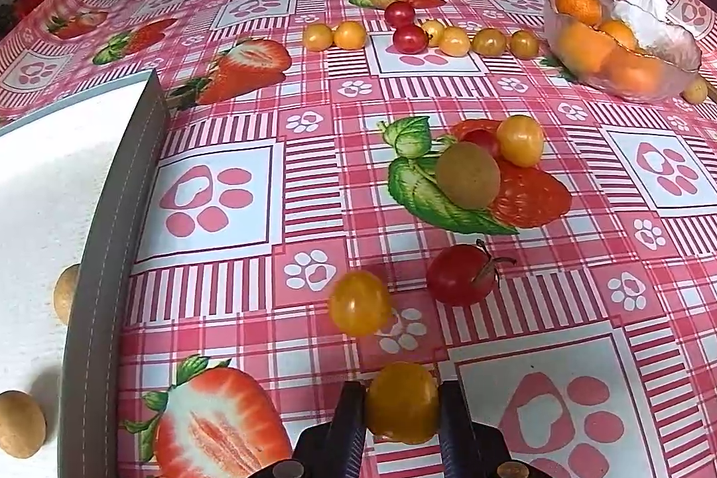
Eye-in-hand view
Q: Please check if the kiwi at (465, 171)'s width goes beyond 2.4 inches. Yes or no?
A: no
Q: Looking at this photo, what's the depth of the yellow cherry tomato at (521, 141), in inches? Number only.
A: 6.8
Q: ok so the kiwi at (465, 171) and the red tomato at (462, 276), which one is further away from the camera in this shot
A: kiwi
